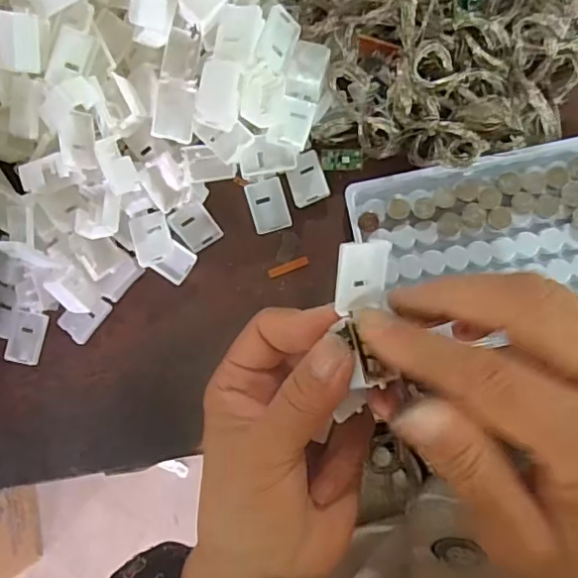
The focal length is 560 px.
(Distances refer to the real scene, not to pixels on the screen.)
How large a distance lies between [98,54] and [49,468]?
0.711ft

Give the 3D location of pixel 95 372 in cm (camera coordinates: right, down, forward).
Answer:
(-10.6, 4.6, 30.4)

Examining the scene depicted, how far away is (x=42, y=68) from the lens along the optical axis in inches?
10.06

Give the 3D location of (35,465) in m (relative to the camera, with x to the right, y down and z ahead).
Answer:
(-0.138, 0.096, 0.302)

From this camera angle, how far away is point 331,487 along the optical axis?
22.9cm

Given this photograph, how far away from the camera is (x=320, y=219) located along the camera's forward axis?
0.991 ft

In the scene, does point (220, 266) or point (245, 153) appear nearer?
point (245, 153)

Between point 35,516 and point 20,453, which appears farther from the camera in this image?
point 35,516

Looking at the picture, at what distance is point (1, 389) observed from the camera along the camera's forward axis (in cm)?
30.7

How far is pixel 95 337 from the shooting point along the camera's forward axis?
306mm

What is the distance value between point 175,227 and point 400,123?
12.7cm

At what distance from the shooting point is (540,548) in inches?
6.78

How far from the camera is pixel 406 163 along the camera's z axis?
0.292 metres

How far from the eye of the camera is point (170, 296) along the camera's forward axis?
30.1 cm

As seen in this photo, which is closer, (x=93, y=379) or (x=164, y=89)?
(x=164, y=89)

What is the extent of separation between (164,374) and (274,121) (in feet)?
0.475

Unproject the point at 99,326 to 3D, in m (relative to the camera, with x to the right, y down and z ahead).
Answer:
(-0.104, 0.021, 0.305)

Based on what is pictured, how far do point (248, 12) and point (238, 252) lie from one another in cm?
11.8

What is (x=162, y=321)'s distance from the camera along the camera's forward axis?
0.302 m

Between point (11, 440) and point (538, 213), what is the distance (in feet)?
0.991

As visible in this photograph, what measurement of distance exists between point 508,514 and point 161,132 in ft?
0.697

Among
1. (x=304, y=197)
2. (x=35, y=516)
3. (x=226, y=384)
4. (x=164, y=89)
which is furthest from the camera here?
(x=35, y=516)

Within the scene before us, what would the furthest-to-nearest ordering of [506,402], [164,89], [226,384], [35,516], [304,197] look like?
[35,516], [304,197], [164,89], [226,384], [506,402]
